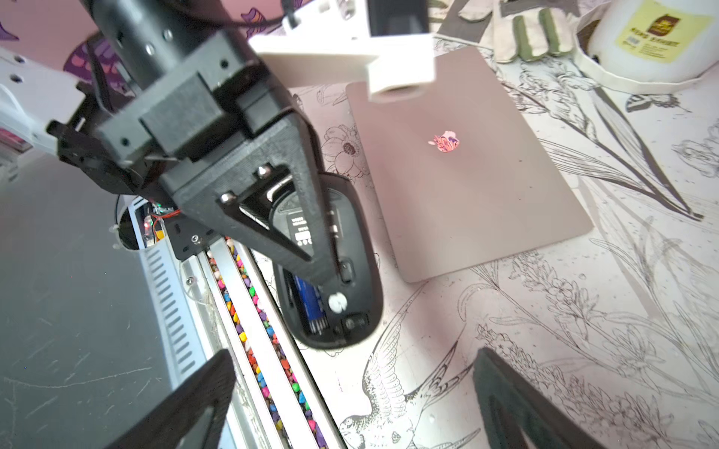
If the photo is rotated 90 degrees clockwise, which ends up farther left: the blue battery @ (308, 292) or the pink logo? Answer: The blue battery
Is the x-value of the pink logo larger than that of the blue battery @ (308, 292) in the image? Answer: Yes
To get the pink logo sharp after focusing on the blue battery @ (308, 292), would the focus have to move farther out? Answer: Yes
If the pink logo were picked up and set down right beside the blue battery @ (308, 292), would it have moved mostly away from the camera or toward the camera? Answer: Toward the camera
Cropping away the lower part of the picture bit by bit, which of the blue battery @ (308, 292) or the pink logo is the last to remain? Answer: The pink logo
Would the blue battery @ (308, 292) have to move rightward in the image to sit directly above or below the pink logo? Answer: Yes
